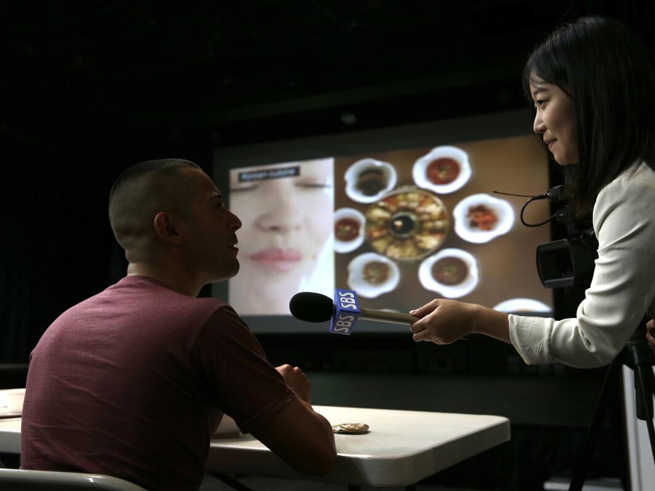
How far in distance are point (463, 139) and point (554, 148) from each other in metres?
3.19

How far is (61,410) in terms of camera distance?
3.25ft

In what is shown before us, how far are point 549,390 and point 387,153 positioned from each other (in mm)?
1913

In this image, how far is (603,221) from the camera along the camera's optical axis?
3.47ft

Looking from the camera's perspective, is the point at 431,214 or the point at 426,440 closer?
the point at 426,440

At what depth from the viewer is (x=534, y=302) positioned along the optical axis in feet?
13.1

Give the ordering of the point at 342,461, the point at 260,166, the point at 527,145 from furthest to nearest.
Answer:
1. the point at 260,166
2. the point at 527,145
3. the point at 342,461

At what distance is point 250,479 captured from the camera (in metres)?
3.18

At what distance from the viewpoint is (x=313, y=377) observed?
483 cm

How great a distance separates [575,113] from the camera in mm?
1154

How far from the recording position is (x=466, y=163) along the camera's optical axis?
4.32 metres

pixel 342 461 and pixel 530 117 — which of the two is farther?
pixel 530 117

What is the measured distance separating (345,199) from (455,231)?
826mm

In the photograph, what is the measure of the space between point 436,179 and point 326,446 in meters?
3.58

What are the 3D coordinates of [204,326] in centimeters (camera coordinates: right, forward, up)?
(-19, 98, -12)

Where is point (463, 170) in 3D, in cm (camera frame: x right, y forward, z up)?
(91, 432, 50)

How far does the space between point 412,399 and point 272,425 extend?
3.64 m

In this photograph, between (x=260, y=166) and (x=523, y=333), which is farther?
(x=260, y=166)

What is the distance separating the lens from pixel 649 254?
3.26ft

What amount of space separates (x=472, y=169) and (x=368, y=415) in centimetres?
304

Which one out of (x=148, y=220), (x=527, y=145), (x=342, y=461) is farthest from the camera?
(x=527, y=145)

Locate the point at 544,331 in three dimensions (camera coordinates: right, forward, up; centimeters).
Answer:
(38, 112, -15)

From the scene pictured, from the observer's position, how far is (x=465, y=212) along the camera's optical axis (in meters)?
4.29
